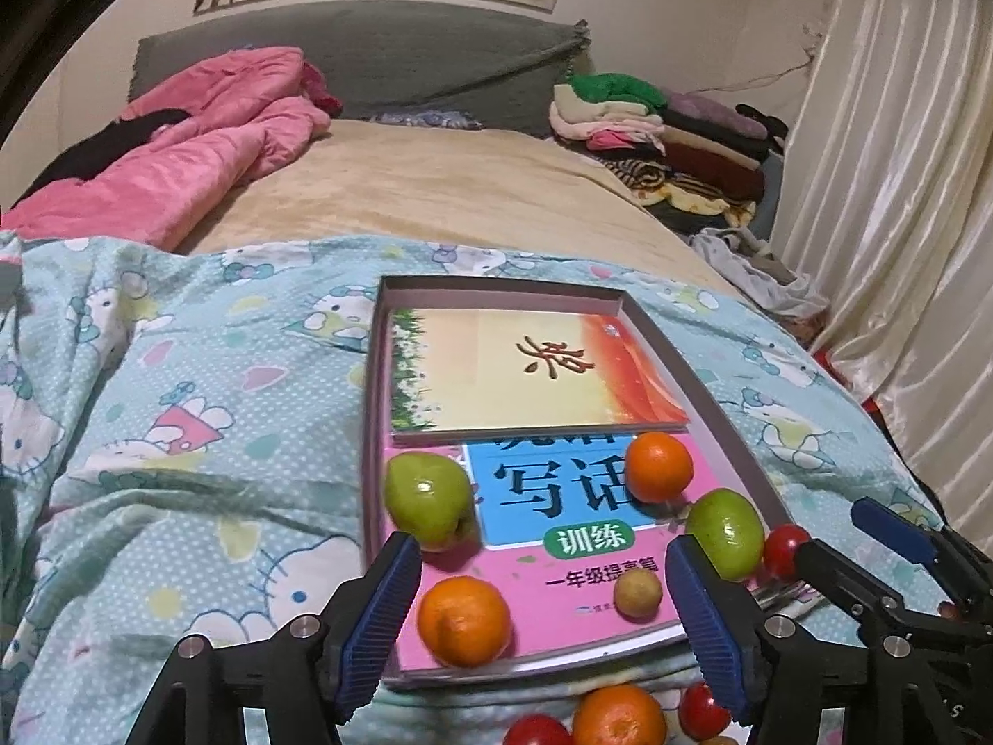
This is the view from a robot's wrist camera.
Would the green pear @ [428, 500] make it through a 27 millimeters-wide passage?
Nope.
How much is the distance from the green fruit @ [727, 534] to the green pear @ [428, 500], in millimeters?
144 millimeters or so.
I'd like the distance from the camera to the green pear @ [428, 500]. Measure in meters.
Somewhere near 0.175 meters.
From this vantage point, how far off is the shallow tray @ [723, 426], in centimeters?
It's 27.7 centimeters away.
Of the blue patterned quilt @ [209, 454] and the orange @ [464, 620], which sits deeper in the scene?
The blue patterned quilt is the farther one.
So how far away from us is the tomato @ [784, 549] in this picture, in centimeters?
The depth is 18.9 centimeters.
